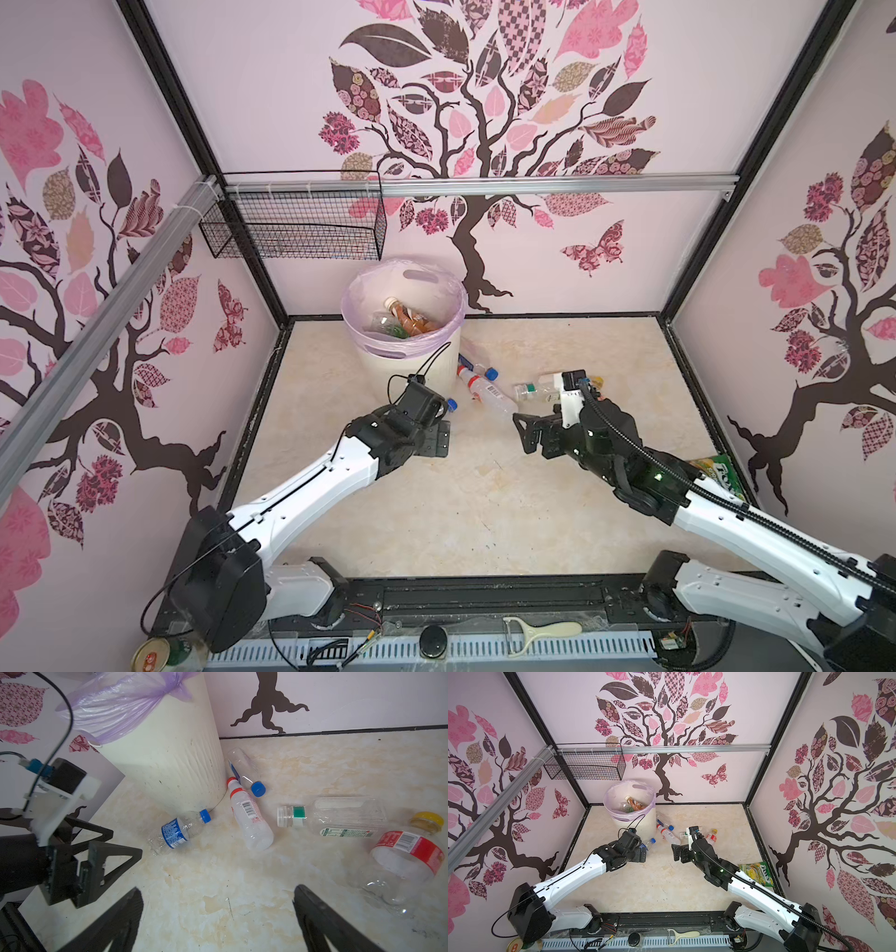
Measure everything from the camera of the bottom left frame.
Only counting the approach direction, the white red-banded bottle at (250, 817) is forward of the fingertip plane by 20.5 cm.
